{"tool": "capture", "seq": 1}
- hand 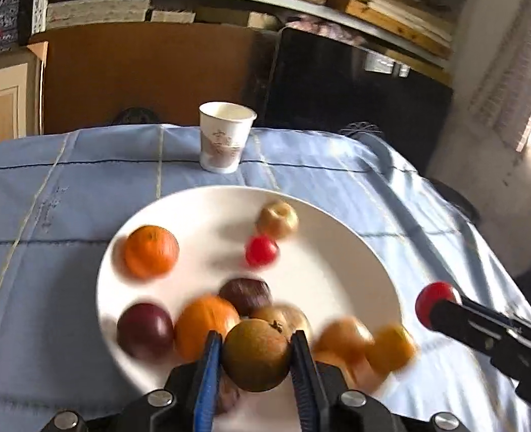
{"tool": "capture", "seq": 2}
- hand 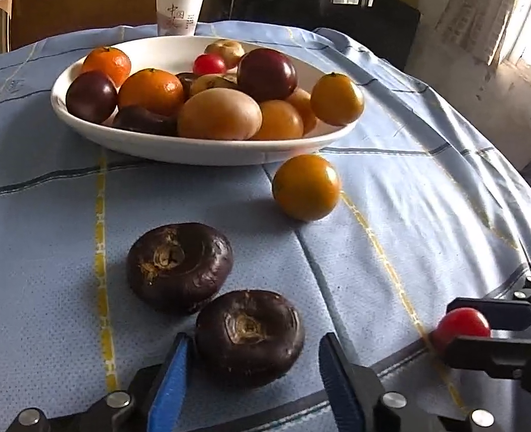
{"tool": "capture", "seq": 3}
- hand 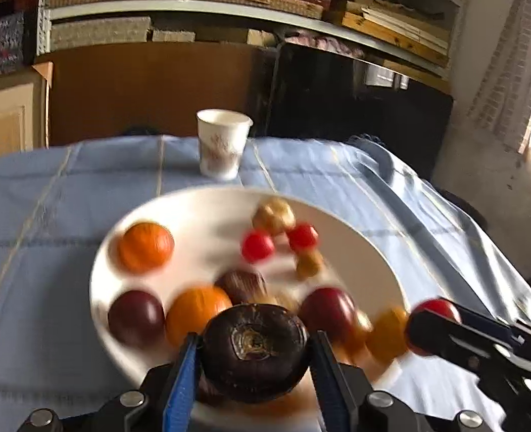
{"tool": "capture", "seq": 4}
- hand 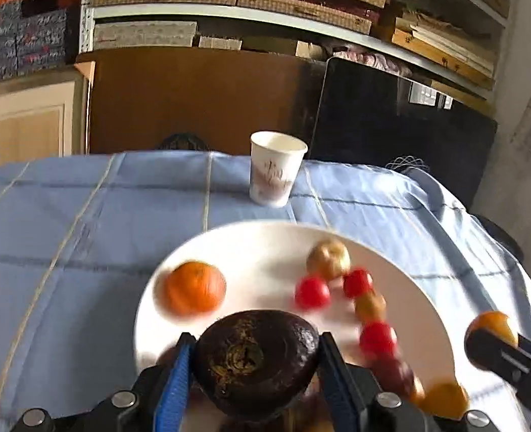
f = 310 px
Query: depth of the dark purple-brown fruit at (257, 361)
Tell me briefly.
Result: I'd estimate 10.0 cm.
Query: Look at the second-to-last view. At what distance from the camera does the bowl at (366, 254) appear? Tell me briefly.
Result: I'd estimate 29.6 cm.
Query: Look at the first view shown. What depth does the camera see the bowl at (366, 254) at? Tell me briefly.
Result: The camera is 30.4 cm from the bowl at (366, 254).
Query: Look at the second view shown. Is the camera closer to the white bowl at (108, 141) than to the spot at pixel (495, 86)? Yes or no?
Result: yes
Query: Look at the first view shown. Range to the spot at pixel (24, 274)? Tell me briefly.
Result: I'd estimate 21.9 cm.
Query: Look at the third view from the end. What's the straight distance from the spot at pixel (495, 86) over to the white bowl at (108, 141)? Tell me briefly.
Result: Around 161.4 cm.
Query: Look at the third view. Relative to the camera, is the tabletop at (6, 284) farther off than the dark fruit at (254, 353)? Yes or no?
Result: yes
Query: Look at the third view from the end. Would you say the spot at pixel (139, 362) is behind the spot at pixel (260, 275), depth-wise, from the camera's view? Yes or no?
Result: no
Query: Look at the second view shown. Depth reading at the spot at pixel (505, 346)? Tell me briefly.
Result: Somewhere near 10.1 cm.
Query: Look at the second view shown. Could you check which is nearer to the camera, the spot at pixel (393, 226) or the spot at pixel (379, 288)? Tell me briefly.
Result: That's the spot at pixel (379, 288).
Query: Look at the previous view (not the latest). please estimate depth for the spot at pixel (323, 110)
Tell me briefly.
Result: The spot at pixel (323, 110) sits about 121.6 cm away.
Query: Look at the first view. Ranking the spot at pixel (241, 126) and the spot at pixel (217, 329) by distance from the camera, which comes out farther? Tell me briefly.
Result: The spot at pixel (241, 126) is deeper.
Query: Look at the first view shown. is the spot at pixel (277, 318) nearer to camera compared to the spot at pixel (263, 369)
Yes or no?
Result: no
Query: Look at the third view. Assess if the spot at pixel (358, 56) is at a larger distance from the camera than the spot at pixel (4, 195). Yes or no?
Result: yes
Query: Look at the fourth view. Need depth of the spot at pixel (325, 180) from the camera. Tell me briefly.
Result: About 50.4 cm from the camera.
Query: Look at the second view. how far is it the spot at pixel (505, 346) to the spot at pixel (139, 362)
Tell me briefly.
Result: About 16.3 cm, straight-line.
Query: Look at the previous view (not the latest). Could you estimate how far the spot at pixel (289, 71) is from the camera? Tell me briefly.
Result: Somewhere near 110.1 cm.
